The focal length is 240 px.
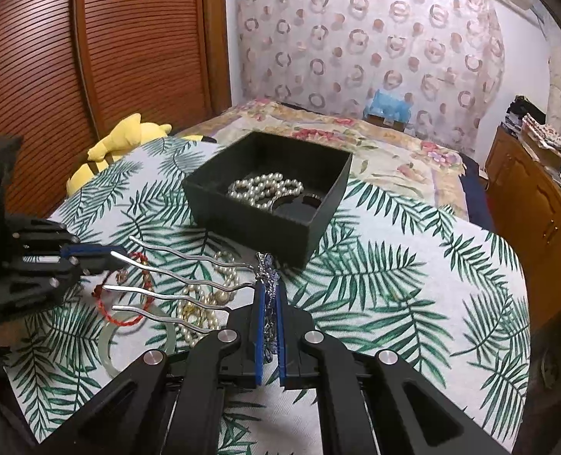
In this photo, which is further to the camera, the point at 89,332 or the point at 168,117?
the point at 168,117

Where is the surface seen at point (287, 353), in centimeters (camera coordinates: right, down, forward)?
(0.3, 4.4, 7.5)

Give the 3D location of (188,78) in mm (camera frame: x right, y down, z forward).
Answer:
(-483, -804, 1024)

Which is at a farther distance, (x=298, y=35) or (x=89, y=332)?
(x=298, y=35)

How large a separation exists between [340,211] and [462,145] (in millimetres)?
1979

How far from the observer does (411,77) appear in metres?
1.38

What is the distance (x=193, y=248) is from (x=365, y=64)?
1.99m

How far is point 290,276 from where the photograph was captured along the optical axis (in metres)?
0.20

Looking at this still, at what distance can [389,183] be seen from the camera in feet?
2.65

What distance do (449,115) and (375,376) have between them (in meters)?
2.09

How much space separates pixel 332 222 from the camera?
24.6 centimetres

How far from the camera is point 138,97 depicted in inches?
31.81

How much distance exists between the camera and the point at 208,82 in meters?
1.17

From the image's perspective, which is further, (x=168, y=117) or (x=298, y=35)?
(x=298, y=35)

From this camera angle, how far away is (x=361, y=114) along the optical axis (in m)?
1.79

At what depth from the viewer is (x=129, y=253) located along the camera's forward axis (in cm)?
21.5

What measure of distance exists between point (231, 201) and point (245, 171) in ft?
0.39

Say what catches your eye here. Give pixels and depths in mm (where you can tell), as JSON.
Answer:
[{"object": "yellow plush toy", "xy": [125, 141], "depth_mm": 575}, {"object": "white pearl necklace", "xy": [263, 191]}, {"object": "open black square box", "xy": [271, 218], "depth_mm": 176}, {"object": "silver four-pronged hair comb", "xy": [179, 280], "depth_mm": 195}]
